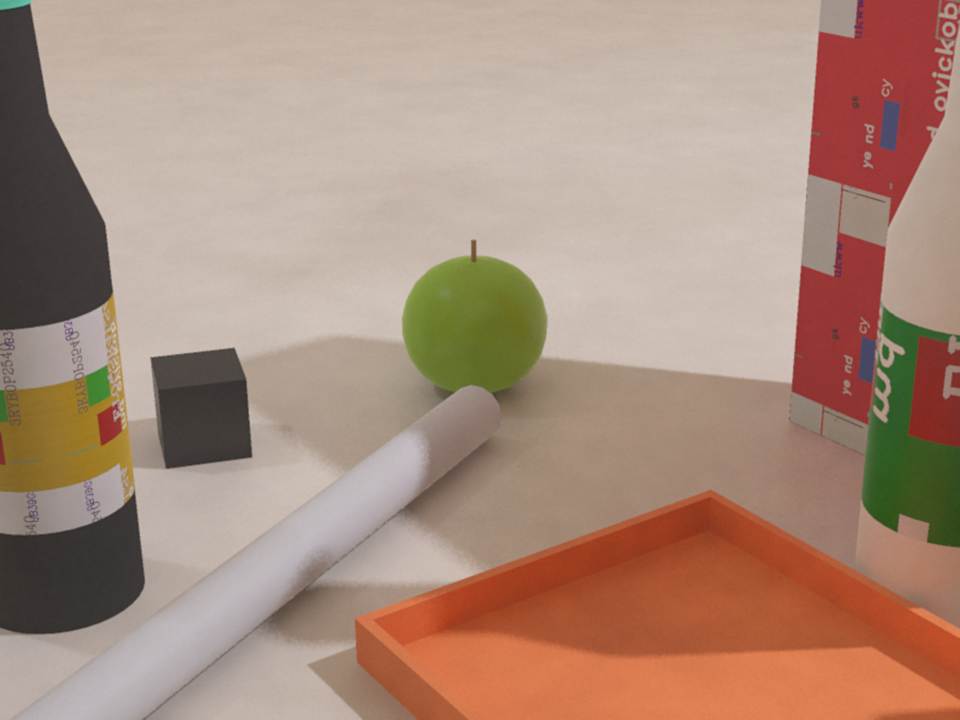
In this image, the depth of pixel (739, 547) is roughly 57.7 centimeters.
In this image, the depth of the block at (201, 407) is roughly 64.4 centimeters.
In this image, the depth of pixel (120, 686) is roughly 46.6 centimeters.
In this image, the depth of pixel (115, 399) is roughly 52.3 centimeters.
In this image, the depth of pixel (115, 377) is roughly 52.2 centimeters.
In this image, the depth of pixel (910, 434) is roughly 49.8 centimeters.
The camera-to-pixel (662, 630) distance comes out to 52.6 centimeters.
